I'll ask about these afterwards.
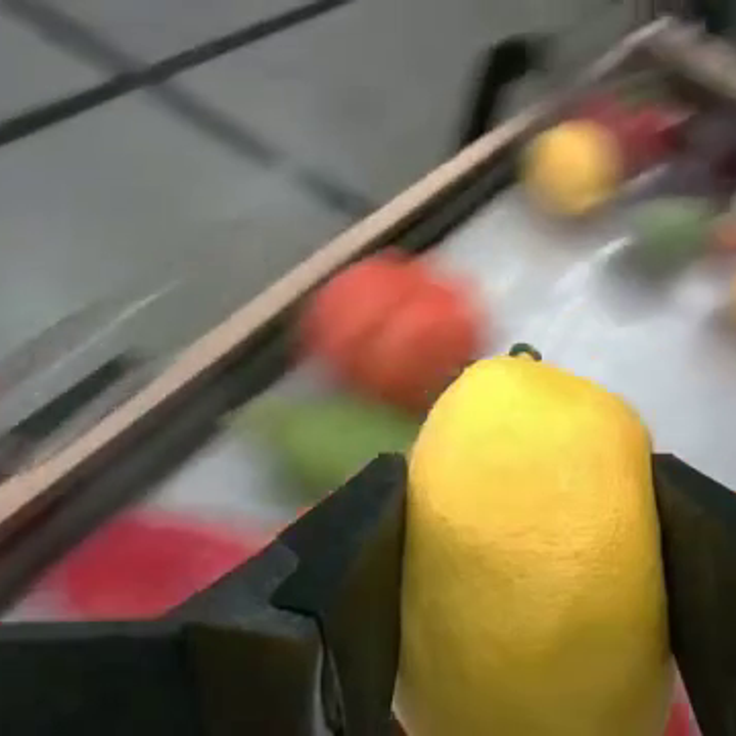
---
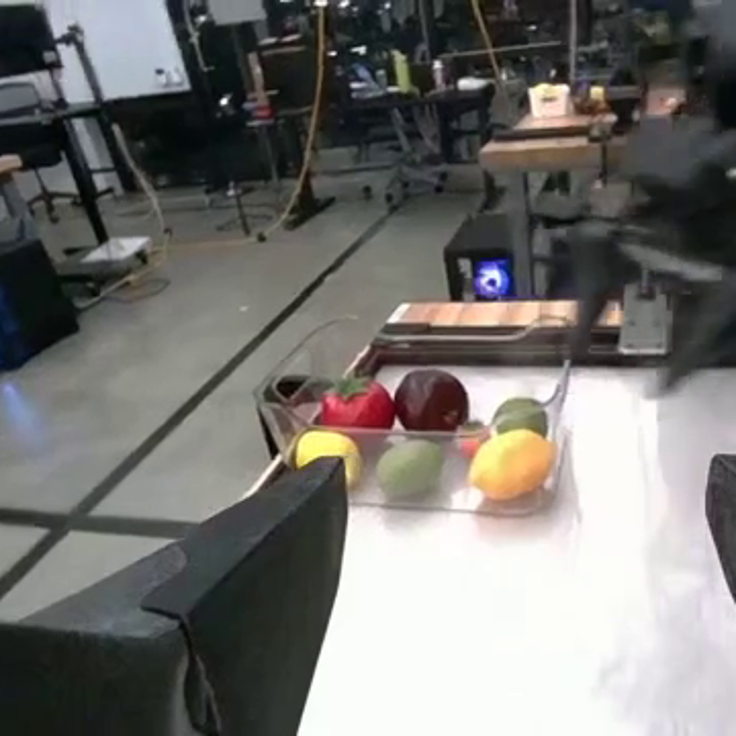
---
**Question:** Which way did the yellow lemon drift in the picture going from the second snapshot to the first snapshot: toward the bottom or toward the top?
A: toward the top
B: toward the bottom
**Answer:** A

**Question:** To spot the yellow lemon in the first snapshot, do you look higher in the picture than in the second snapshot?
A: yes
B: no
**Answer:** A

